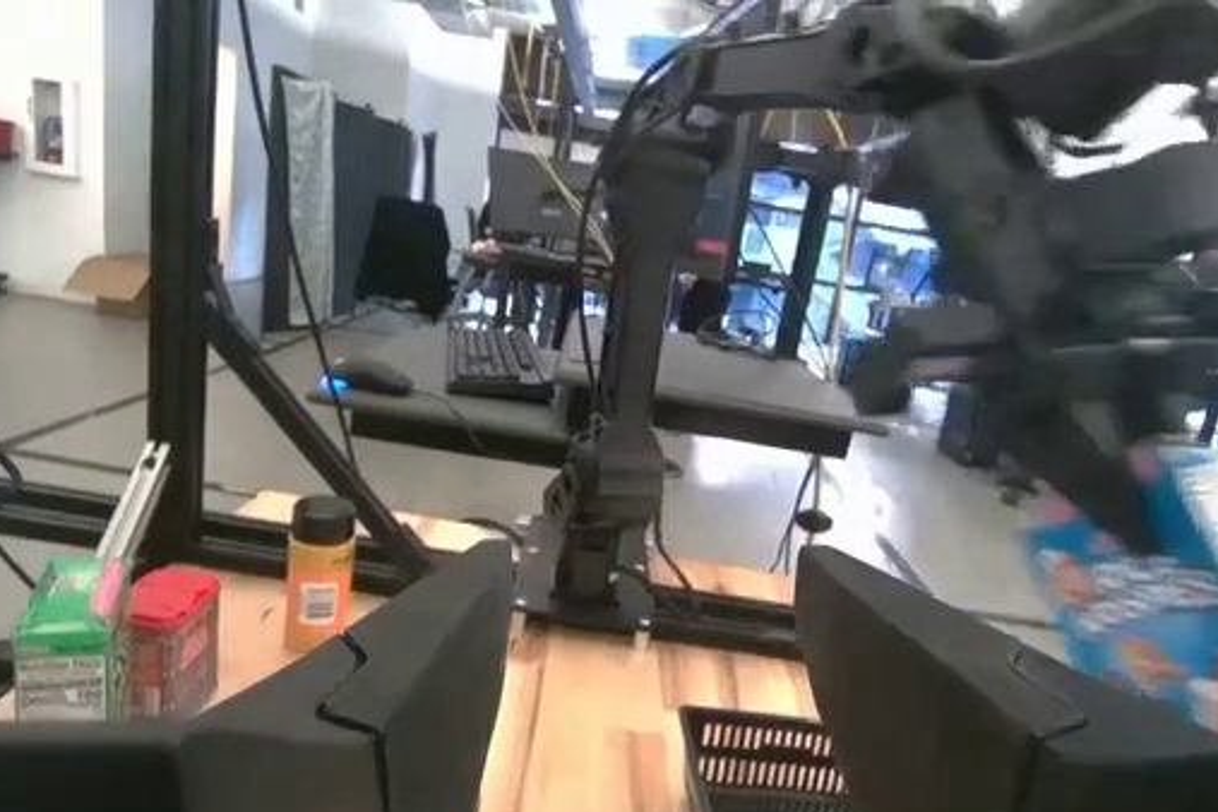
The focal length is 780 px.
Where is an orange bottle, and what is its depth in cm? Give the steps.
Position in the image: (323, 532)
Edges: (288, 573), (351, 575)
Span in pixels = √((351 - 288)² + (575 - 573)²) = 63 px
Actual span ≈ 4.4 cm
Distance = focal length × actual span / span in pixels = 780 × 4.4 / 63 = 54.5 cm
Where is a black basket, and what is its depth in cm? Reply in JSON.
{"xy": [765, 781], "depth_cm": 51.3}
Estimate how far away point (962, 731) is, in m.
0.066
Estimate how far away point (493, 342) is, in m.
1.400
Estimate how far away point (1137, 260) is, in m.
0.286
